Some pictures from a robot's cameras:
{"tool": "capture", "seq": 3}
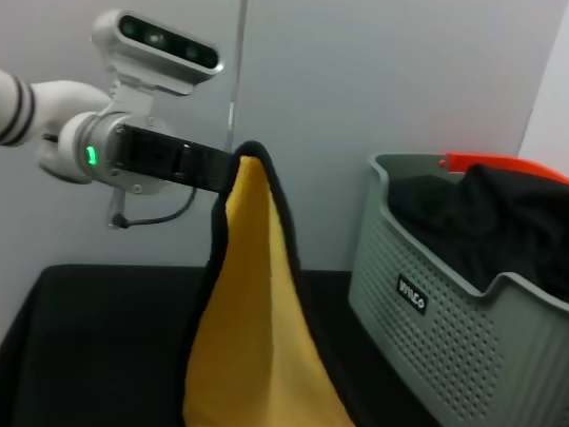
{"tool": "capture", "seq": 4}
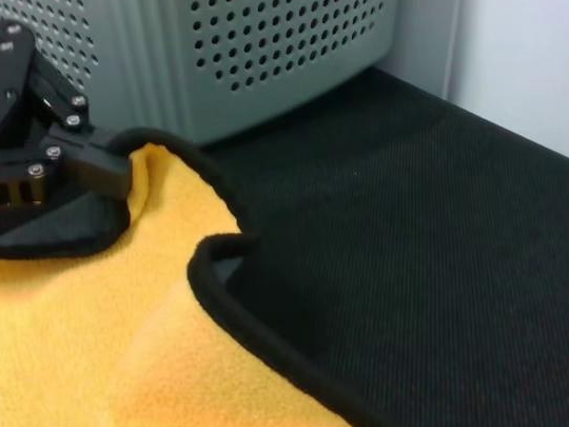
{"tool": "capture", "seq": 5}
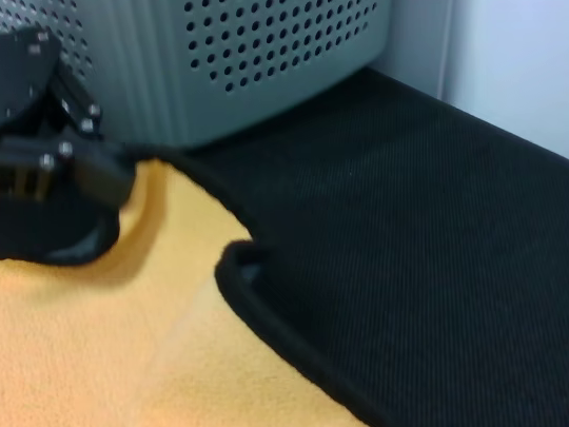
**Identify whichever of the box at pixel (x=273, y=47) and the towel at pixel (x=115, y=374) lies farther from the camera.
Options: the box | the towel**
the box

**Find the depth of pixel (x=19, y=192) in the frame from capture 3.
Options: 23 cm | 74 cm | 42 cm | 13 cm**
74 cm

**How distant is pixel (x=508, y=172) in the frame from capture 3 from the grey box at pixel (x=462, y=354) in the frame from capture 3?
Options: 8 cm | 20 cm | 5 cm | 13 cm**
20 cm

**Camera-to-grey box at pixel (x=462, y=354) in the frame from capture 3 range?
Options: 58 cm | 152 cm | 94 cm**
58 cm

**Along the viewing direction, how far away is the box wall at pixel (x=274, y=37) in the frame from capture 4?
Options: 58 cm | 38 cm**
38 cm

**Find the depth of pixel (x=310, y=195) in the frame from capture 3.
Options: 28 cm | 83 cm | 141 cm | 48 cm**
83 cm

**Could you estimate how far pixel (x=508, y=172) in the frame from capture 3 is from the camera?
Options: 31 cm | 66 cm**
66 cm

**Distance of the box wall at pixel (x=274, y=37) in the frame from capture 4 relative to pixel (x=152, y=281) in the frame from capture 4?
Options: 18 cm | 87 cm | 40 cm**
18 cm

